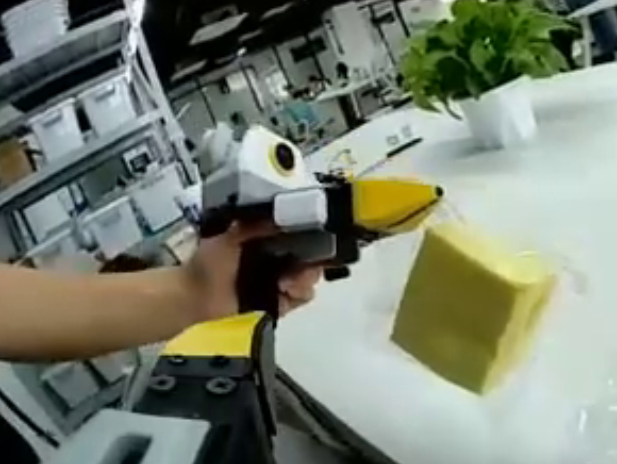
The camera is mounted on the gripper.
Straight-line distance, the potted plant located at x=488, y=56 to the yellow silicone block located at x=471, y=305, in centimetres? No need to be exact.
Looks like 67 centimetres.
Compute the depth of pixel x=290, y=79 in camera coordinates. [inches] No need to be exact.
Pixel x=290, y=79 sits about 227 inches away.
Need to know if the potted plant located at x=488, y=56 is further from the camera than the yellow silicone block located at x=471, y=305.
yes
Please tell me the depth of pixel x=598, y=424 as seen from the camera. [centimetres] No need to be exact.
25 centimetres, roughly.
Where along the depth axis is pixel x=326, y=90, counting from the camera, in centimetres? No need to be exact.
I'd say 560 centimetres.
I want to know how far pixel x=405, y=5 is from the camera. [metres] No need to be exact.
4.95 metres, roughly.
